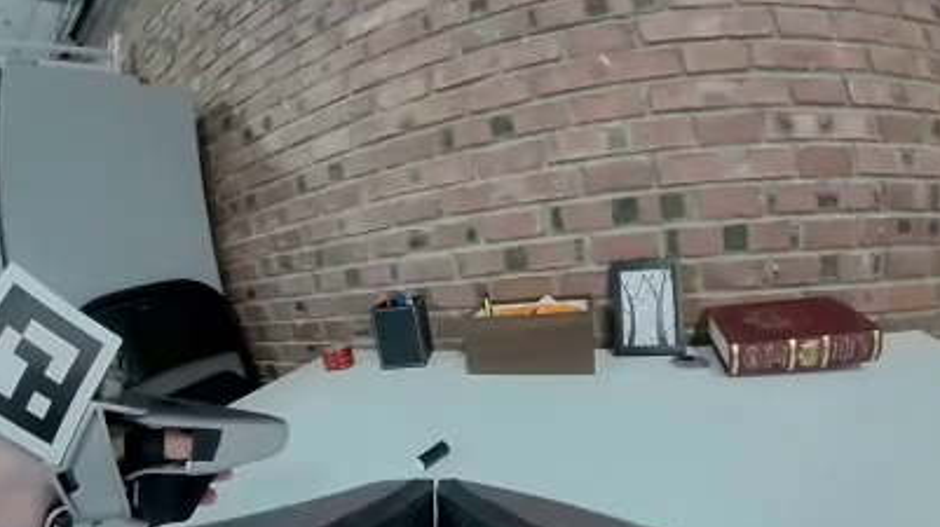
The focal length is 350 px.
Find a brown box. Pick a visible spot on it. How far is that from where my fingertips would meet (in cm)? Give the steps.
Where the fingertips would meet: at (422, 471), depth ~ 10.7 cm
Brown box: at (498, 343), depth ~ 53.9 cm
Ahead = object depth - fingertip depth = 53.9 - 10.7 = 43.2 cm
Right of the fingertips ~ 8.9 cm
Down from the fingertips ~ 0.7 cm
Total distance = sqrt(ahead**2 + right**2 + down**2) = sqrt(43.2**2 + 8.9**2 + 0.7**2) = 44.1 cm
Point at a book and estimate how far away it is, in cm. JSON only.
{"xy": [753, 347], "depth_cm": 36.5}
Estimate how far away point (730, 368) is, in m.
0.387
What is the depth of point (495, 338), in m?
0.538
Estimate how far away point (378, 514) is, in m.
0.083
